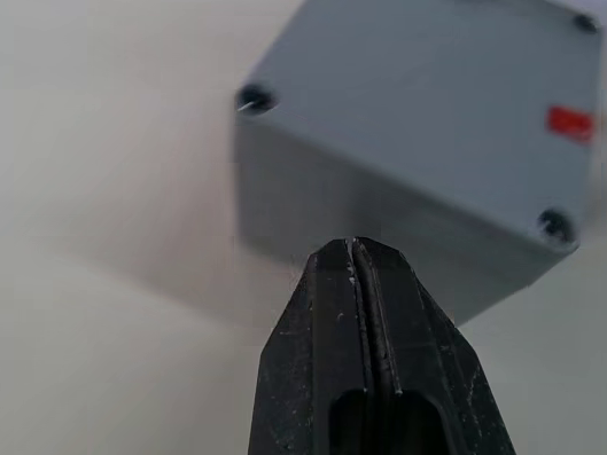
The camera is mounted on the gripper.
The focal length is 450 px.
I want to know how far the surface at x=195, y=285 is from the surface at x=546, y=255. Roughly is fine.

around 3 inches

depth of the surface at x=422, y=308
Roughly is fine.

around 3 inches

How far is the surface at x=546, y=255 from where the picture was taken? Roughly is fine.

around 3 inches

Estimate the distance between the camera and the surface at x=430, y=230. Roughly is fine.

around 3 inches

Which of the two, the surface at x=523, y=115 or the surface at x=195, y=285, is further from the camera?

the surface at x=195, y=285

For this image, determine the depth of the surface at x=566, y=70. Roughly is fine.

around 4 inches

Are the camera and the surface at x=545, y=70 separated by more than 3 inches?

yep

